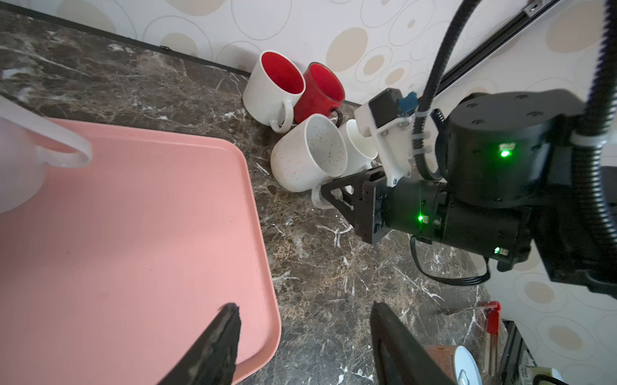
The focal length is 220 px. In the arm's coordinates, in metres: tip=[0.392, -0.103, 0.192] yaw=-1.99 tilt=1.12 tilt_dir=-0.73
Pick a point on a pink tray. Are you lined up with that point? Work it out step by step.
Pink tray: pixel (133, 233)
Where the gripper would land if lowered straight down: (209, 330)
Offset right in the image ~ -0.091 m
Offset up in the image ~ 0.077 m
Image right, in the arm's axes = (cos(yaw), sin(yaw)) = (cos(-1.99), sin(-1.99)) = (-0.407, -0.913)
Image up, in the arm's axes = (-sin(yaw), cos(yaw)) = (0.913, -0.407)
Move = offset right * image right + offset up * image up = -0.091 * (-0.407, -0.913) + 0.077 * (0.913, -0.407) = (0.107, 0.052) m
New position = tip + move = (0.392, -0.103) + (0.107, 0.052) = (0.499, -0.051) m
Distance to move = sqrt(0.107**2 + 0.052**2) = 0.119 m
Lined up (within 0.02 m)? 0.119 >= 0.02, so no
